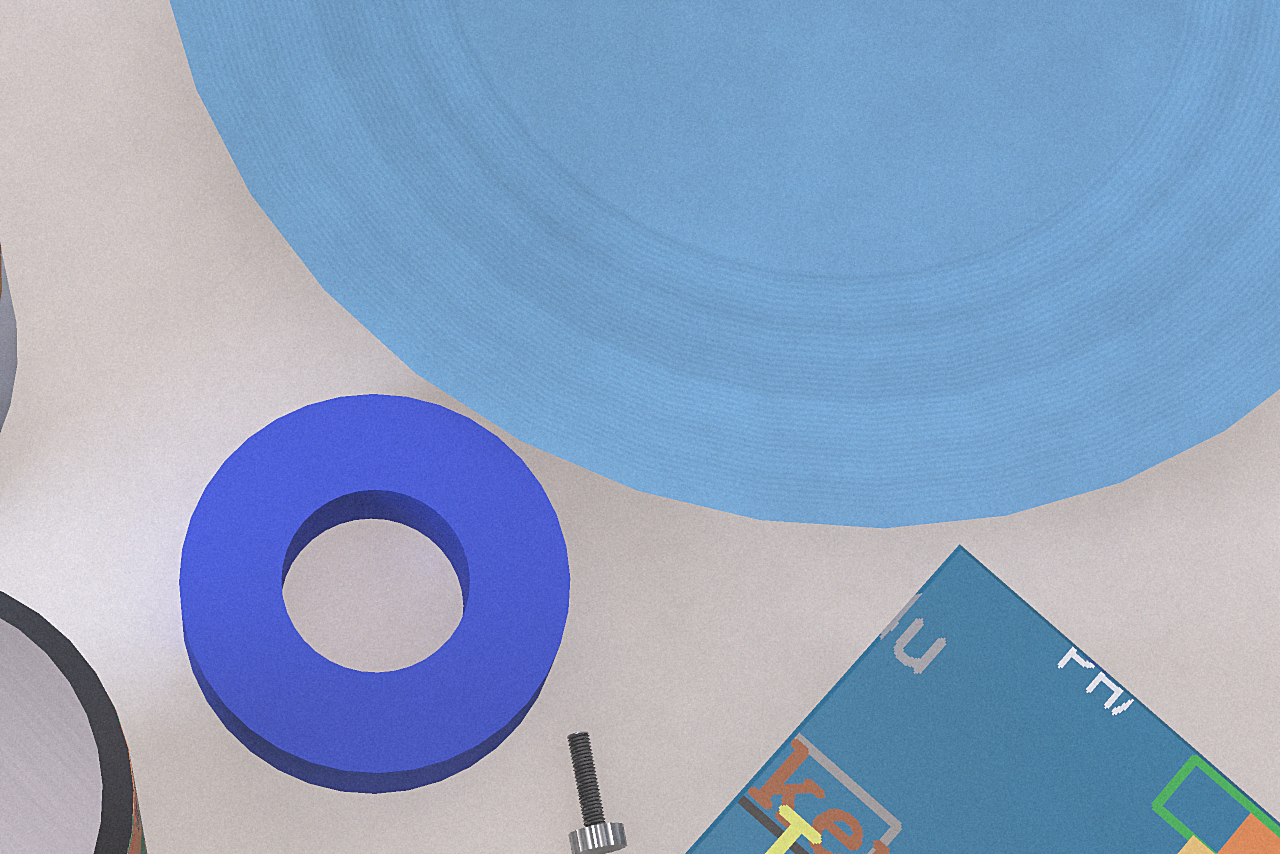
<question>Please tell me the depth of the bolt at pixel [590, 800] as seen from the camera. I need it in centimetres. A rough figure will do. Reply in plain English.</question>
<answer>Relative to the camera, the bolt at pixel [590, 800] sits at a depth of 58 centimetres.</answer>
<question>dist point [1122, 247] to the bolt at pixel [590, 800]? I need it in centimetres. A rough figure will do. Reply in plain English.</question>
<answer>The actual distance between point [1122, 247] and the bolt at pixel [590, 800] is close to 14 centimetres.</answer>
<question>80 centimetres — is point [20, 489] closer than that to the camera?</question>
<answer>yes</answer>
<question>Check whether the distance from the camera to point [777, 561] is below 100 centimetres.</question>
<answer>yes</answer>
